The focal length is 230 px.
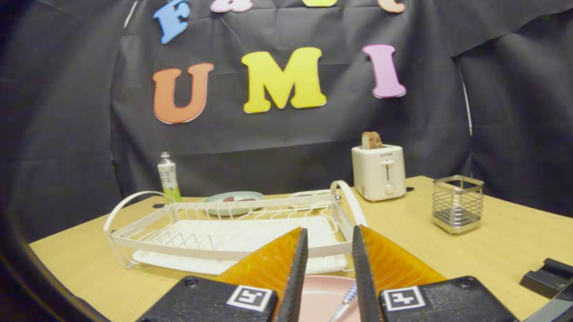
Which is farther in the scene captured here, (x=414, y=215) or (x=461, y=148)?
(x=461, y=148)

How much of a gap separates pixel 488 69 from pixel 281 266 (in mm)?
1130

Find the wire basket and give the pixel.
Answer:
[458,203]

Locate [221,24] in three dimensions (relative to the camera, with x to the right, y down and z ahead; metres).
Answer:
(-0.358, -0.728, 0.887)

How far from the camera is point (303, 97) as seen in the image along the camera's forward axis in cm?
90.8

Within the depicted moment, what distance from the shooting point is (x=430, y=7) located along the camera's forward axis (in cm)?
80.8

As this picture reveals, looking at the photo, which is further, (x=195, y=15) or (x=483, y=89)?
(x=195, y=15)

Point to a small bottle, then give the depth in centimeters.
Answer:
(168, 176), 65.1 centimeters

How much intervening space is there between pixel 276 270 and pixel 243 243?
34.1cm

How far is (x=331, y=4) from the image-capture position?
34.00 inches

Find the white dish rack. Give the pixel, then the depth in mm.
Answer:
[213,226], 490 mm

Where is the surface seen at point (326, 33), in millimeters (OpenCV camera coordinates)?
(157, -668, 882)

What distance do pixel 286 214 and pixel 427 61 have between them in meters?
1.020

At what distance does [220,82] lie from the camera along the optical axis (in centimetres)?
91.2

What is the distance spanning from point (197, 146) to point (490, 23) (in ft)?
4.671

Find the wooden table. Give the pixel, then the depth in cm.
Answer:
[497,247], 19.0 cm

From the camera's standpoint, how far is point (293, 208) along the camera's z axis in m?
0.574

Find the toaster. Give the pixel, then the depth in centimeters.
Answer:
(379, 170), 56.7 centimeters

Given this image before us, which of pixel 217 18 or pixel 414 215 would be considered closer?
pixel 414 215

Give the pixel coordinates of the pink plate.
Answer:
(327, 311)

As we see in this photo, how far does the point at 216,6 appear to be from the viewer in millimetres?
873

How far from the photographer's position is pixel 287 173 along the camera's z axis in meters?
0.928

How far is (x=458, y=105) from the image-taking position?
0.842 metres
